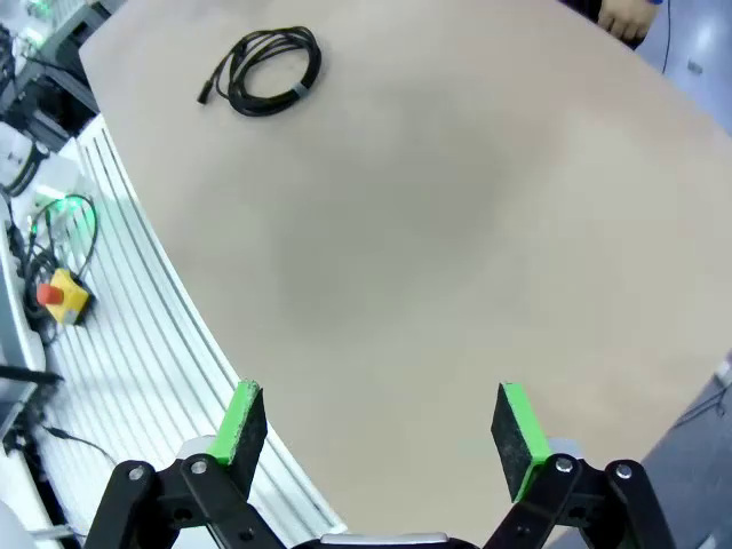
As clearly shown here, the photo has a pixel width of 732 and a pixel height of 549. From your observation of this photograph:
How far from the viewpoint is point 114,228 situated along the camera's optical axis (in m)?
0.683

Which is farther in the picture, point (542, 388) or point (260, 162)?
point (260, 162)

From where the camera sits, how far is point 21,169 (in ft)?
1.985

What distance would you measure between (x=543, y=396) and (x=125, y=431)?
0.615 meters

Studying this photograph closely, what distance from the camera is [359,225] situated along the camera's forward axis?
0.404m

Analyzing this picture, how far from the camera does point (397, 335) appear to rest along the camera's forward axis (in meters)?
0.370

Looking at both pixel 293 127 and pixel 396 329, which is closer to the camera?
pixel 396 329

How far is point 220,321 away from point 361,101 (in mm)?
287

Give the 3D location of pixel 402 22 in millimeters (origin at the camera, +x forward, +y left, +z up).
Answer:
(463, -45, 335)

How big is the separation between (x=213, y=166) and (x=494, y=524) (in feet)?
1.589

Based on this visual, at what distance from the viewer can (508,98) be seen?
0.403m

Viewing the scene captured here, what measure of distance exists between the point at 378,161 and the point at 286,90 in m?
0.167

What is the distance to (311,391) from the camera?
0.374 m

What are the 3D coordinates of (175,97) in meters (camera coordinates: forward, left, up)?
(0.524, 0.278, 0.271)

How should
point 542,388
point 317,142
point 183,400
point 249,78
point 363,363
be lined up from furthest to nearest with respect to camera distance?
point 183,400, point 249,78, point 317,142, point 363,363, point 542,388

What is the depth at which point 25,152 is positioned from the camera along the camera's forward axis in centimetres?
60.1

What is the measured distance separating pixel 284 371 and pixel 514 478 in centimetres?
29.8

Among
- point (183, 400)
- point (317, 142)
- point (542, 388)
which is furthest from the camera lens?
point (183, 400)

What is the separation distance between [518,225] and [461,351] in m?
0.128

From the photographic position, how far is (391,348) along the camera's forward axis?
0.369m

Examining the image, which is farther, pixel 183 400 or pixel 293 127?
pixel 183 400

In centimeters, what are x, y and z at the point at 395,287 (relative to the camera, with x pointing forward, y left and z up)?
(38.1, -2.6, -0.3)

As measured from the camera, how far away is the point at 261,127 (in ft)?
1.529
